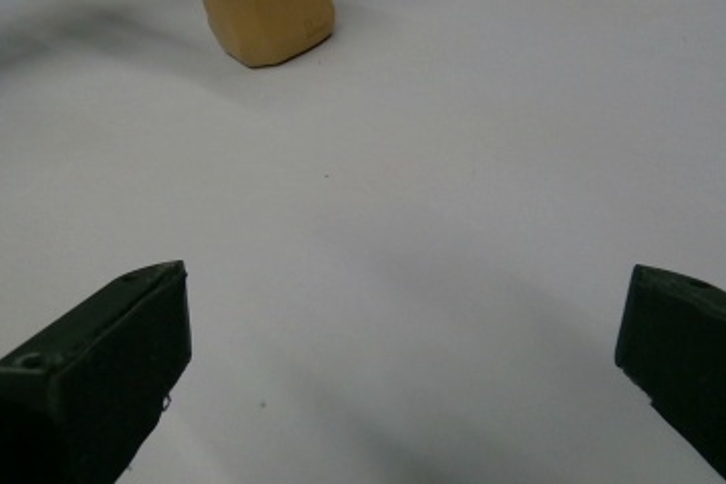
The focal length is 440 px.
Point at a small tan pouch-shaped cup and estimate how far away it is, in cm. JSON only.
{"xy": [269, 31], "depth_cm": 27.3}
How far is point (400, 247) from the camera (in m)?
0.181
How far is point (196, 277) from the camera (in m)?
0.188
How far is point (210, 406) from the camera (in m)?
0.151
